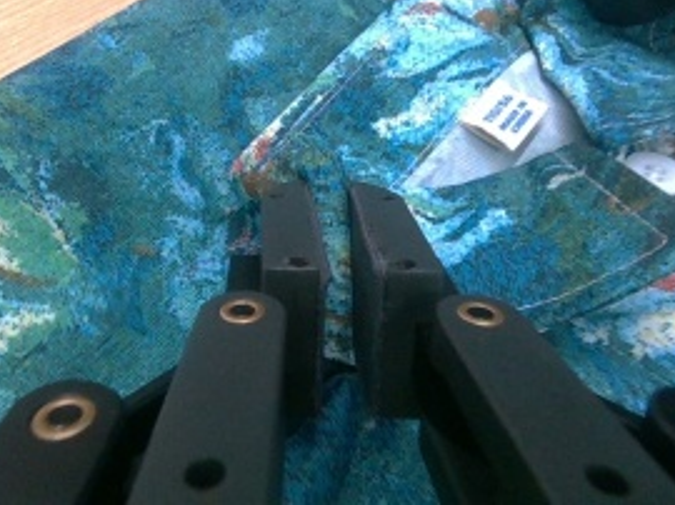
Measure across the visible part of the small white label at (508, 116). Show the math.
Real size ≈ 1.3 cm
Edge pixels: (477, 98), (531, 130)
Apparent size = √((531 − 477)² + (130 − 98)²) = 63 px
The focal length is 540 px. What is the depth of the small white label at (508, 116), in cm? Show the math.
Depth = focal length × real size ÷ apparent size = 540 × 1.3 ÷ 63 = 11.1 cm
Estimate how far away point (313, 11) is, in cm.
14.2
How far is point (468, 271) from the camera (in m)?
0.10
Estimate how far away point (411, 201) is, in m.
0.10
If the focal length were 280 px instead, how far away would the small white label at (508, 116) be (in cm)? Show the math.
Depth = focal length × real size ÷ apparent size = 280 × 1.3 ÷ 63 = 5.8 cm
